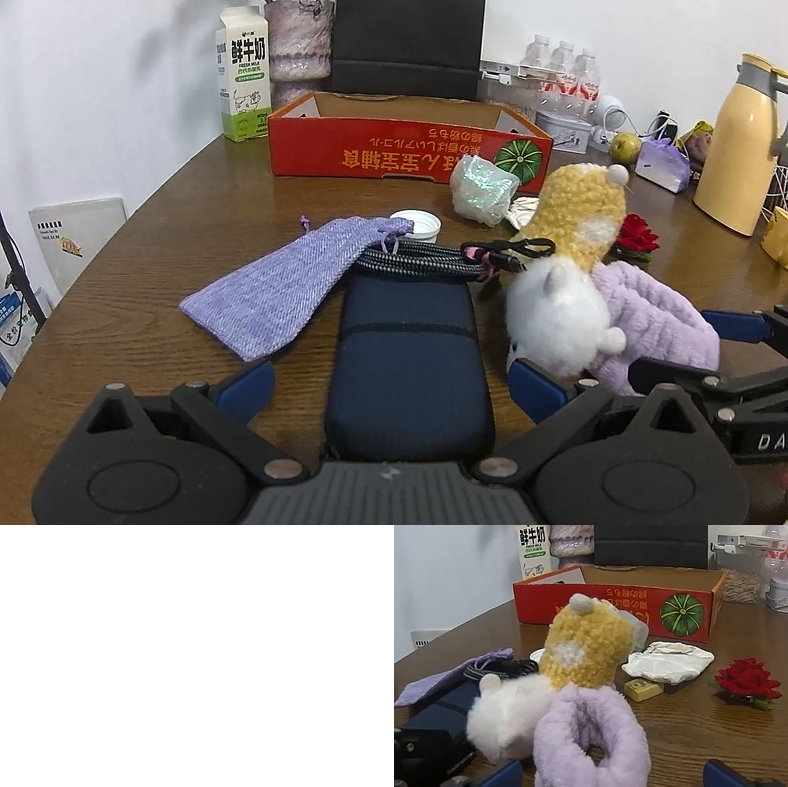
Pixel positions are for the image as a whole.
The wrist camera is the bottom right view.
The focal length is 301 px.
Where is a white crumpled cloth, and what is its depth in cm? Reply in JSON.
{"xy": [670, 660], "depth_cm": 29.5}
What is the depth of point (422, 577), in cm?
95.0
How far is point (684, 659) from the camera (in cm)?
30.0
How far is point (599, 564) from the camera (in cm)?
63.8
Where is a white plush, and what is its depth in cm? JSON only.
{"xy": [508, 715], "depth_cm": 16.7}
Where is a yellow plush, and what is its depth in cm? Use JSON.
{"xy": [589, 647], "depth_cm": 18.6}
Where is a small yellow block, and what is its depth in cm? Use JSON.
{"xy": [643, 689], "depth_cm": 26.2}
